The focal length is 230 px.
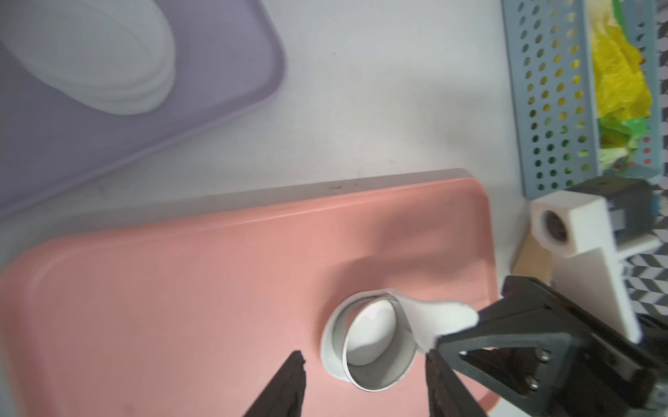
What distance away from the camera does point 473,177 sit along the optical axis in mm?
295

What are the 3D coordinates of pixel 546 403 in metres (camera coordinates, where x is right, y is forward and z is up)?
(0.128, 0.149, -0.112)

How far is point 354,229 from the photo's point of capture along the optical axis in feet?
0.732

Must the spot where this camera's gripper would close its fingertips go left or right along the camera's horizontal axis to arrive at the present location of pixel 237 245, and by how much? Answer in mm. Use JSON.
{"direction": "left", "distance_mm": 84}

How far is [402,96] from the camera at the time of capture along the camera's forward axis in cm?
24.8

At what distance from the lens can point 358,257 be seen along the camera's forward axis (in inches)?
8.84

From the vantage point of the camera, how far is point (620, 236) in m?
0.128

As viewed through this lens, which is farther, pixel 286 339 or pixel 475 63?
pixel 475 63

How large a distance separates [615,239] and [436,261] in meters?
0.148

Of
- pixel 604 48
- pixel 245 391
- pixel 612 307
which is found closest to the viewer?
pixel 612 307

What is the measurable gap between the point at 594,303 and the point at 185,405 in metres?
0.279

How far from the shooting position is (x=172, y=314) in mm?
164

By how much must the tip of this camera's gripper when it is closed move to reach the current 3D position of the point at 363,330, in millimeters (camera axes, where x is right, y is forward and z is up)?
(15, 120, -47)

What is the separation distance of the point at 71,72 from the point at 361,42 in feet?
0.687

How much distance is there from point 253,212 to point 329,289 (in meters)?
0.092

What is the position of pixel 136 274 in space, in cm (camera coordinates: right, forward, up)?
(-14.0, 15.5, -3.5)

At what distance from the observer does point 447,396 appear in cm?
6.9

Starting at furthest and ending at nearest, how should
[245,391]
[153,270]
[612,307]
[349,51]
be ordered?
[349,51] → [245,391] → [153,270] → [612,307]

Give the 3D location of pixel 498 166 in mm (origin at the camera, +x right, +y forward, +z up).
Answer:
(203, 314, 64)

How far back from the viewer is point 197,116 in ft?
0.552

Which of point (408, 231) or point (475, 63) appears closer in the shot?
point (408, 231)

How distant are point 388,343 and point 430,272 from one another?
0.086 m

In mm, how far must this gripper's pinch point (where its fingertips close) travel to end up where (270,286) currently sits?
115

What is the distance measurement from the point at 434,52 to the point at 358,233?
215mm

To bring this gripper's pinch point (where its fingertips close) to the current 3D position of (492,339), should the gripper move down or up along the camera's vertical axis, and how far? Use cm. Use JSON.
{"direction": "down", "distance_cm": 2.1}

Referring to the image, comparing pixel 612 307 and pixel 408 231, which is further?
pixel 408 231

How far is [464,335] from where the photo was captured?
0.154 metres
